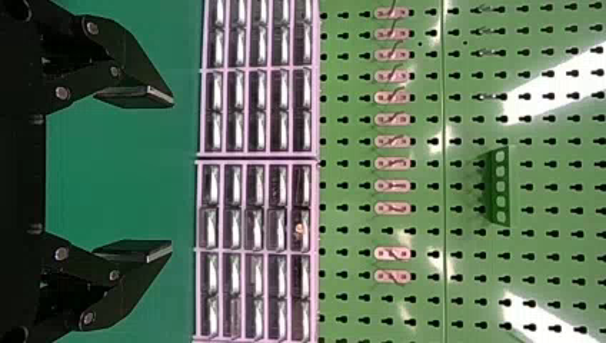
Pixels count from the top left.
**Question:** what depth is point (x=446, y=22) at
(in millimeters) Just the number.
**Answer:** 698

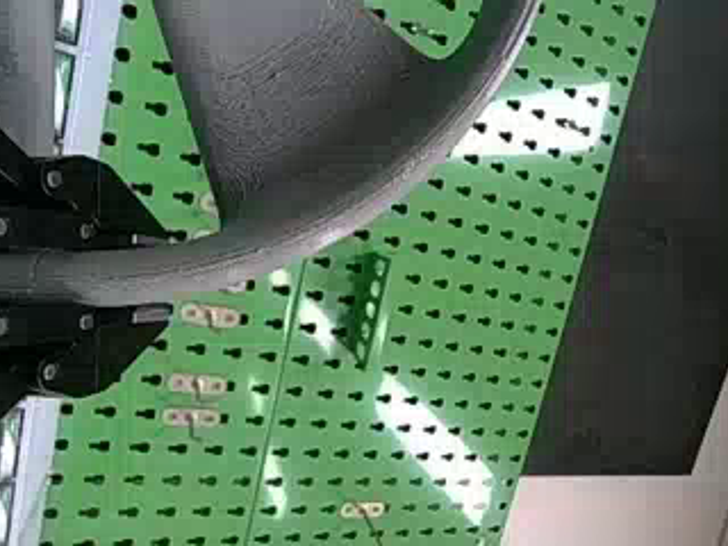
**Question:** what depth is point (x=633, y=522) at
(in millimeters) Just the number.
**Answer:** 1203

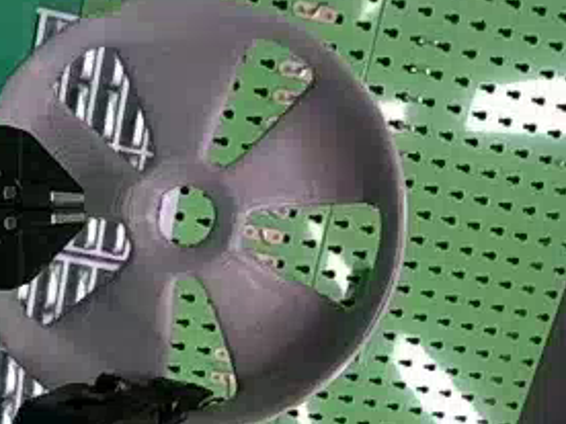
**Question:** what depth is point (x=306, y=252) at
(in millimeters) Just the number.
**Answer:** 836

